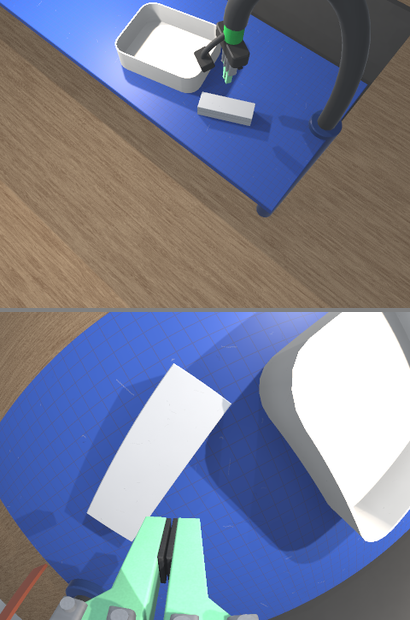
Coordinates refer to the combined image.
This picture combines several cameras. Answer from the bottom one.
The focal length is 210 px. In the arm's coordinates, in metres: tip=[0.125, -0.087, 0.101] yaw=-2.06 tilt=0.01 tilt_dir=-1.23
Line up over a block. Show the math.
Block: pixel (156, 450)
Going straight down, the gripper lands at: (185, 459)
Gap right in the image: about -0.021 m
Gap up in the image: about 0.017 m
Image right, in the arm's axes = (cos(yaw), sin(yaw)) = (cos(-2.06), sin(-2.06)) = (-0.470, -0.883)
Image up, in the arm's axes = (-sin(yaw), cos(yaw)) = (0.883, -0.470)
Move = gap right * image right + gap up * image up = -0.021 * (-0.470, -0.883) + 0.017 * (0.883, -0.470) = (0.025, 0.011) m
Target = tip + move = (0.125, -0.087) + (0.025, 0.011) = (0.150, -0.076) m
Distance to move = sqrt(0.025^2 + 0.011^2) = 0.027 m
Lined up to begin with (within 0.02 m)? 0.027 >= 0.02, so no
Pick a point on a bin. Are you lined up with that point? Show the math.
Bin: pixel (367, 409)
Going straight down, the gripper lands at: (185, 459)
Gap right in the image: about 0.209 m
Gap up in the image: about 0.067 m
Image right, in the arm's axes = (cos(yaw), sin(yaw)) = (cos(-2.06), sin(-2.06)) = (-0.470, -0.883)
Image up, in the arm's axes = (-sin(yaw), cos(yaw)) = (0.883, -0.470)
Move = gap right * image right + gap up * image up = 0.209 * (-0.470, -0.883) + 0.067 * (0.883, -0.470) = (-0.039, -0.216) m
Target = tip + move = (0.125, -0.087) + (-0.039, -0.216) = (0.086, -0.303) m
Distance to move = sqrt((-0.039)^2 + (-0.216)^2) = 0.219 m
Lined up (within 0.02 m)? 0.219 >= 0.02, so no
